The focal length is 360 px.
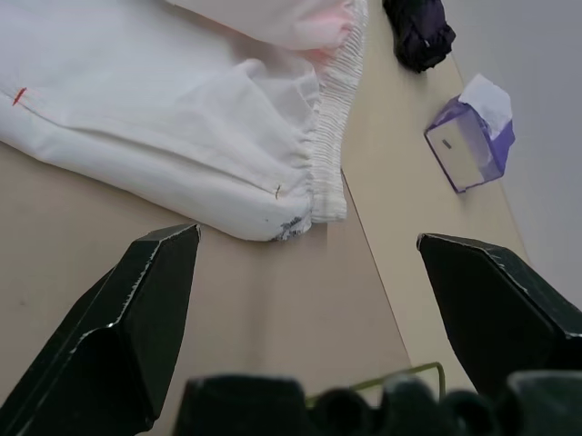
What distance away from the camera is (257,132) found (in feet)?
0.738

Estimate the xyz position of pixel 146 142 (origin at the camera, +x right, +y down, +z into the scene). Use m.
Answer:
(-0.071, -0.037, 0.179)

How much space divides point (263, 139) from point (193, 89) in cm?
5.1

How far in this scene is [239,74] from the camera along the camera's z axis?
0.223 metres

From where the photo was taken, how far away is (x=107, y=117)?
0.563ft

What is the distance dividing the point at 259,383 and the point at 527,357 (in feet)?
0.157

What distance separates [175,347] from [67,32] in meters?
0.176

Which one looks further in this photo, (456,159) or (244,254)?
(456,159)

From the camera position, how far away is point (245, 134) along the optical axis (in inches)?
8.59

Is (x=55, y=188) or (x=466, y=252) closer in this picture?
(x=466, y=252)

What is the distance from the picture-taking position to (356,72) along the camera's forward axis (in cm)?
29.3

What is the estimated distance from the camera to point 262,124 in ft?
0.749

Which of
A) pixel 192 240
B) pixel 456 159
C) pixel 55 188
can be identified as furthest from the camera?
pixel 456 159

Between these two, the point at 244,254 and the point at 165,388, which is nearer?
the point at 165,388

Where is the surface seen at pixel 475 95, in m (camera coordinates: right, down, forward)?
(0.228, -0.148, 0.437)

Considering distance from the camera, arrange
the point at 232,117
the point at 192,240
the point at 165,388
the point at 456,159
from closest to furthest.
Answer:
the point at 165,388
the point at 192,240
the point at 232,117
the point at 456,159

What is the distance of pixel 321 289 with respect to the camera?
0.252 meters

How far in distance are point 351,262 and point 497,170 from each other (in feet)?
0.835

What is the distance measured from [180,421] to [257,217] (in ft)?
0.549

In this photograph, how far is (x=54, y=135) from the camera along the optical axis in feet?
0.507

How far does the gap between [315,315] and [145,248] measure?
0.186 meters

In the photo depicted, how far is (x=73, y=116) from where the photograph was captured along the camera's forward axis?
162mm

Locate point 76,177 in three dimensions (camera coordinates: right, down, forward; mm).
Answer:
(-97, -18, 164)
